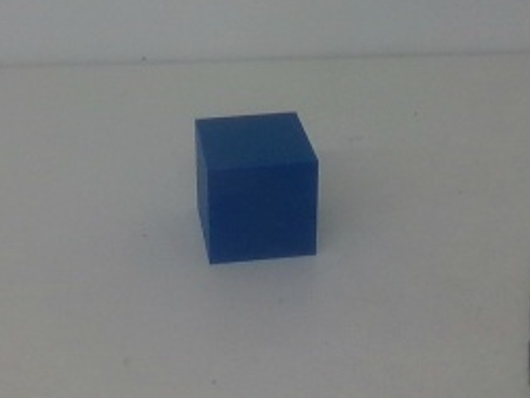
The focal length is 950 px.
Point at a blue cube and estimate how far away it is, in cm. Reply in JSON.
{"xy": [256, 187], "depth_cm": 44.0}
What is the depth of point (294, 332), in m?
0.410
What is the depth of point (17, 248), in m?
0.471
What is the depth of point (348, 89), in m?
0.627
